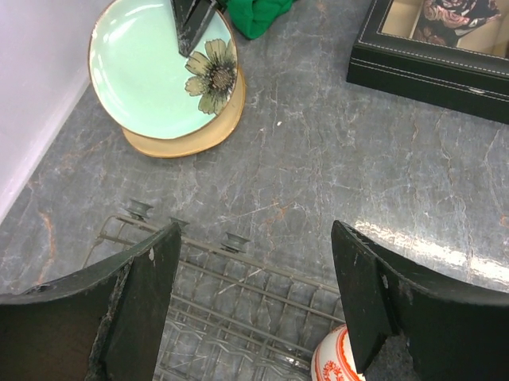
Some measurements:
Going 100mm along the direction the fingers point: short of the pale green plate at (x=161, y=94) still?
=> Yes
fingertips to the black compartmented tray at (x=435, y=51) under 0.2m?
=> No
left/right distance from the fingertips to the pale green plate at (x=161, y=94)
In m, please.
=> Left by 0.130m
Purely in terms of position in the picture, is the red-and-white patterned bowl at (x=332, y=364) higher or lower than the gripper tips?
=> Lower
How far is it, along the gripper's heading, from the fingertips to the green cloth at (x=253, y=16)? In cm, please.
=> 43.9cm
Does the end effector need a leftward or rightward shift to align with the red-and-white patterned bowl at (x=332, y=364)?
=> Right
